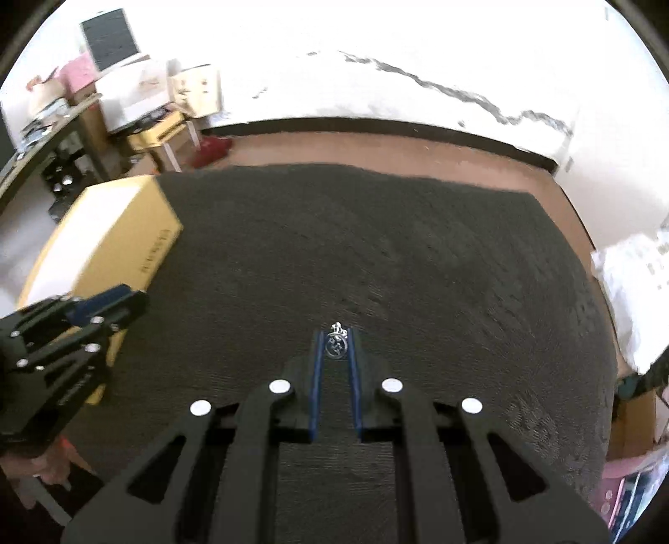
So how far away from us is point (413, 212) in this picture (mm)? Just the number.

348

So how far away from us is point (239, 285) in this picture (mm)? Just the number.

293

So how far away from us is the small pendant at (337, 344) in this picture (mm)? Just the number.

127

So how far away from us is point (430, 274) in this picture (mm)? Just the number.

289

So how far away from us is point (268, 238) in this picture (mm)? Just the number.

332

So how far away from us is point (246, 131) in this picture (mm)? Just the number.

1468

